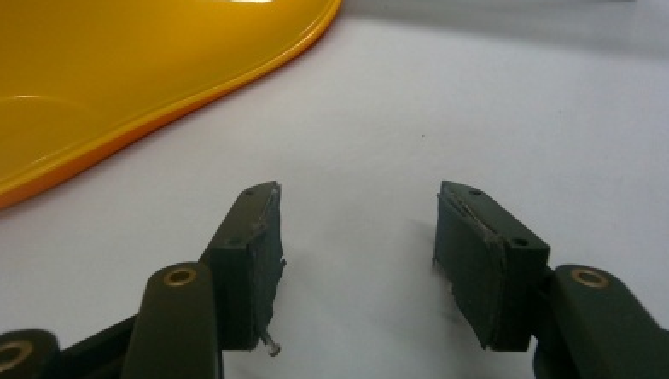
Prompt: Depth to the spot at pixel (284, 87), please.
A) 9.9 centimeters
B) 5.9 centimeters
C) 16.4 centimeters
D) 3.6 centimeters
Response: C) 16.4 centimeters

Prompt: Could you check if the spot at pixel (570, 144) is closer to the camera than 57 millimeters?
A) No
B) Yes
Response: A) No

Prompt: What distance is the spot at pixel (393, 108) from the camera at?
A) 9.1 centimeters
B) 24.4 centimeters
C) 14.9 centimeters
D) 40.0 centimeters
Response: C) 14.9 centimeters

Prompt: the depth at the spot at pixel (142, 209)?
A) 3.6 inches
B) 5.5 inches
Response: B) 5.5 inches

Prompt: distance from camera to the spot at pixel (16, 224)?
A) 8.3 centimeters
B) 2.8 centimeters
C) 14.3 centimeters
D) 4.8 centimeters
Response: C) 14.3 centimeters

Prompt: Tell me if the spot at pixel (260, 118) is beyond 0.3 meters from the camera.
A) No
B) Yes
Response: A) No

